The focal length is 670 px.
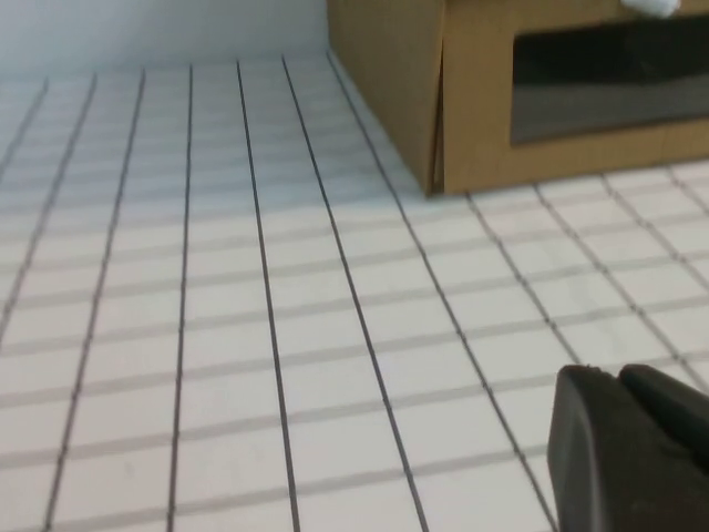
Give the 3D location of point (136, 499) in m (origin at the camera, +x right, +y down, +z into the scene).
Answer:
(-0.088, 0.091, 0.273)

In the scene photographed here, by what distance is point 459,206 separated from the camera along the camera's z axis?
0.452 m

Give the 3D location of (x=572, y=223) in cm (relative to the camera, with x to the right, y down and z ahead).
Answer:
(13.7, -3.2, 43.1)

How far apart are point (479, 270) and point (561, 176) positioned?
123 mm

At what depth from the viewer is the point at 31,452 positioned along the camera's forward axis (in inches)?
11.61

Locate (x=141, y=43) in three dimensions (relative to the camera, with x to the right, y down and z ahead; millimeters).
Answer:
(-220, -234, 693)

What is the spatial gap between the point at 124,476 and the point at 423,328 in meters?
0.159

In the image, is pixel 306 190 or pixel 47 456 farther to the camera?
pixel 306 190

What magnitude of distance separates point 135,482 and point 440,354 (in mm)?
152

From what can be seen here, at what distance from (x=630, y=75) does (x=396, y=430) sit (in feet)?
0.962

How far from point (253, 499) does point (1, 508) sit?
10.1 centimetres

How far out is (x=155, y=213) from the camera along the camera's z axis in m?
0.458

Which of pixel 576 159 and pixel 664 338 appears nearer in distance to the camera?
pixel 664 338

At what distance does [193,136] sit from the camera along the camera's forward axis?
1.829 ft

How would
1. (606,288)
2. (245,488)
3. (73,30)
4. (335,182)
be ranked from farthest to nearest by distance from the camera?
(73,30) > (335,182) > (606,288) > (245,488)

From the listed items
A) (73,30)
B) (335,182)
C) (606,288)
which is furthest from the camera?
(73,30)

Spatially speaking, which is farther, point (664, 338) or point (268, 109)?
point (268, 109)

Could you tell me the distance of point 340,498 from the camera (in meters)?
0.271

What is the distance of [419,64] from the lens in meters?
0.431

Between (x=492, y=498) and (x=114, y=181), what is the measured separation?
0.362m

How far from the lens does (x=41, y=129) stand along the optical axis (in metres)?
0.578

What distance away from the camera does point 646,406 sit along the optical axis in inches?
3.97

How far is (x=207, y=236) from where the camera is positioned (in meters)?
0.433
